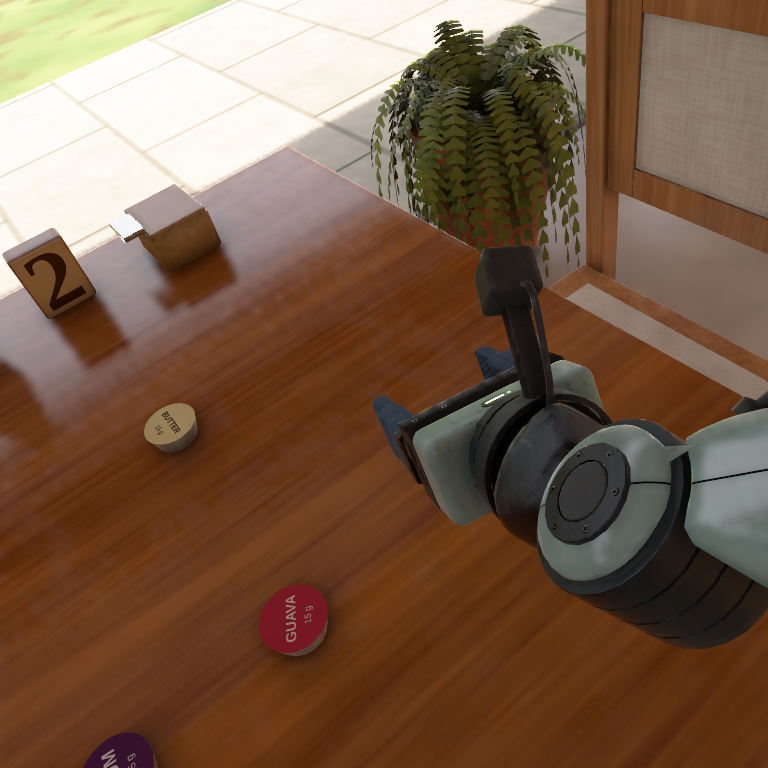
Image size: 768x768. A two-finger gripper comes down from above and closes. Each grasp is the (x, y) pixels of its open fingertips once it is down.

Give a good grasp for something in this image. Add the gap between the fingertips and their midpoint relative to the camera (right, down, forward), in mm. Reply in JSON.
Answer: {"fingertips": [[255, 660], [341, 594]], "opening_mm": 67, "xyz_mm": [-55, 156, 447]}

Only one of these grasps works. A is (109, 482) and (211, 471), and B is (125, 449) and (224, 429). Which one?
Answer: B

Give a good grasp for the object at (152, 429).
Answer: [[141, 454], [209, 412]]

